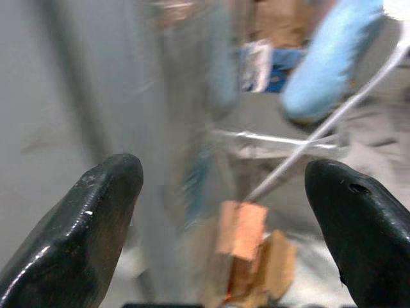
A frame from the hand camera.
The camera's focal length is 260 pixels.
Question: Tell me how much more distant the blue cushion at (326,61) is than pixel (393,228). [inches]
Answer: 28.4

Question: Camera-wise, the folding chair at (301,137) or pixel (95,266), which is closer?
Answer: pixel (95,266)

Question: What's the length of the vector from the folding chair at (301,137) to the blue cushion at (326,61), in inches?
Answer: 9.4

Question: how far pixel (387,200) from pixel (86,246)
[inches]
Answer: 2.9

